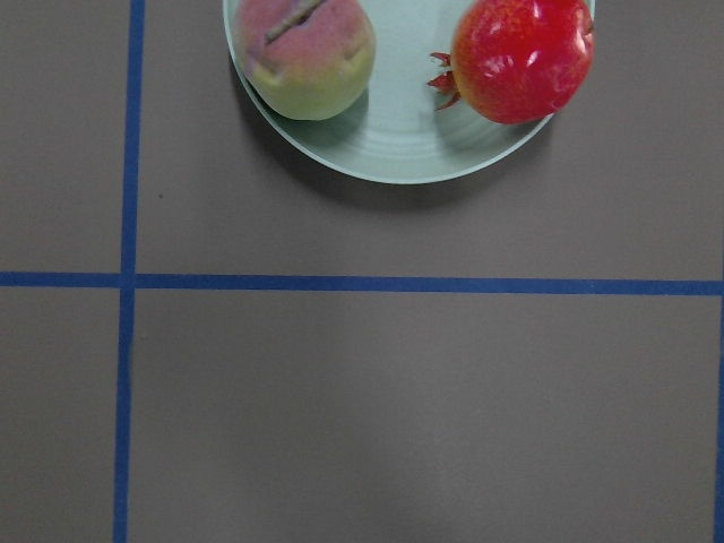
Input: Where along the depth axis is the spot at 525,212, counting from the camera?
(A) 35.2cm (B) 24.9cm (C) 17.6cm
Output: (A) 35.2cm
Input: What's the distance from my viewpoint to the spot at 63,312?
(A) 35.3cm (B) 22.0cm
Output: (A) 35.3cm
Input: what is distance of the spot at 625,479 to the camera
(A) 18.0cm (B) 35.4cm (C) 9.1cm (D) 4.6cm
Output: (B) 35.4cm
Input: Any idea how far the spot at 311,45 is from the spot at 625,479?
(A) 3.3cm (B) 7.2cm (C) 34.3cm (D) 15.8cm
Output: (C) 34.3cm
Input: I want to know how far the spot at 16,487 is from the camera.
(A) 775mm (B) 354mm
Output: (B) 354mm
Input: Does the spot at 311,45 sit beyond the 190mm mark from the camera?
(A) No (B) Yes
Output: (B) Yes
